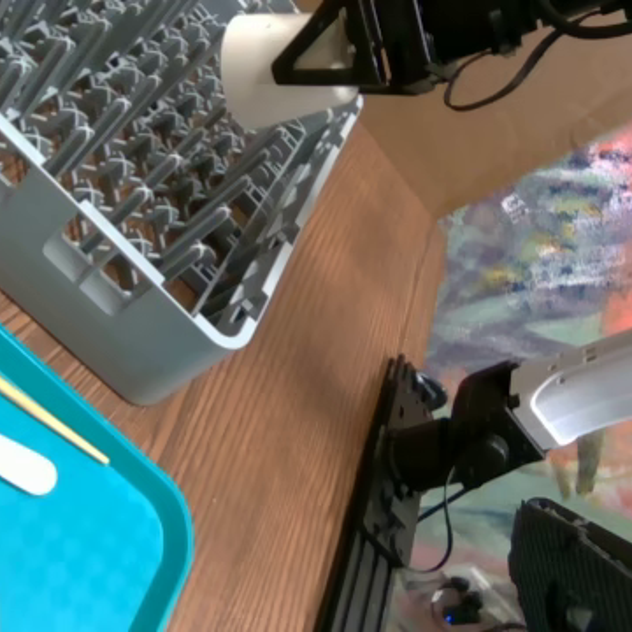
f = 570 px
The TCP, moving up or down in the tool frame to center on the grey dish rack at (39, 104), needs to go 3 cm up.
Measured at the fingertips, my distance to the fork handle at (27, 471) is 28 cm.
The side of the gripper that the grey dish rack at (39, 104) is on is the left.
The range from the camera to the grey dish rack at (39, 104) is 45 cm.
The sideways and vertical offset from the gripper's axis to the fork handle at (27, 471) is 13 cm left and 16 cm down.
